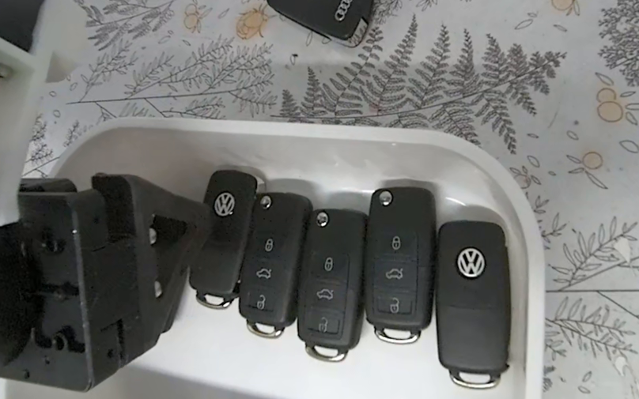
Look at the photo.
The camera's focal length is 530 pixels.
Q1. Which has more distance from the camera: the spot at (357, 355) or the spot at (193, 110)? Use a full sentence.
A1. As for the spot at (193, 110) and the spot at (357, 355), the farther away is the spot at (193, 110).

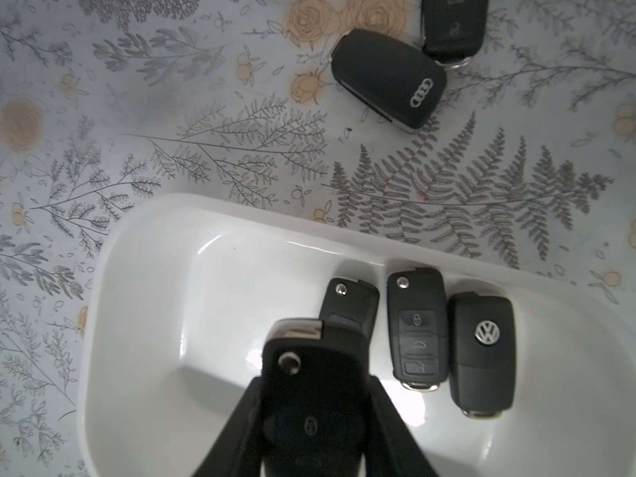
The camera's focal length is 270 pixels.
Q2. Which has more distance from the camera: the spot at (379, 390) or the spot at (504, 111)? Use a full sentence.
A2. As for the spot at (504, 111) and the spot at (379, 390), the farther away is the spot at (504, 111).

